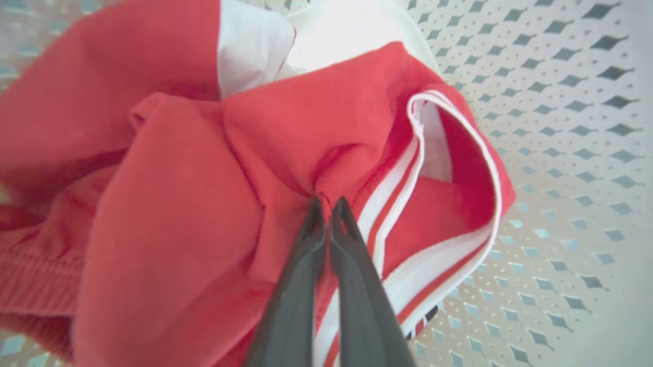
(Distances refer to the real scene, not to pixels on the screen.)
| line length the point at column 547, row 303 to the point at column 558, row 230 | 38 millimetres |
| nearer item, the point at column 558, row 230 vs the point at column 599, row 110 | the point at column 599, row 110 |
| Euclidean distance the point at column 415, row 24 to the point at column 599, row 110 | 106 millimetres |
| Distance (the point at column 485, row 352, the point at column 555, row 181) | 95 millimetres |
